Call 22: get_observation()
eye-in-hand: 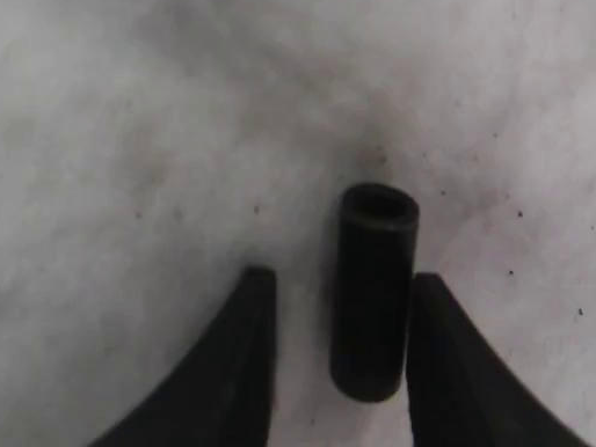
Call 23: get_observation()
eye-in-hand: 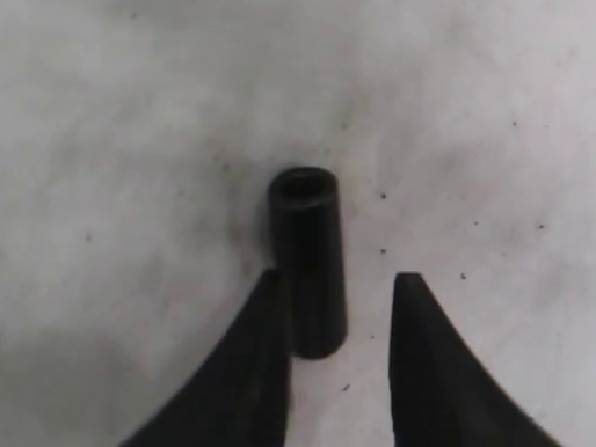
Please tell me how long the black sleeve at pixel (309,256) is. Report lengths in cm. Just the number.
5.2
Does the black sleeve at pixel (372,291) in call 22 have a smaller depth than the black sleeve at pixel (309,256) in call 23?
Yes.
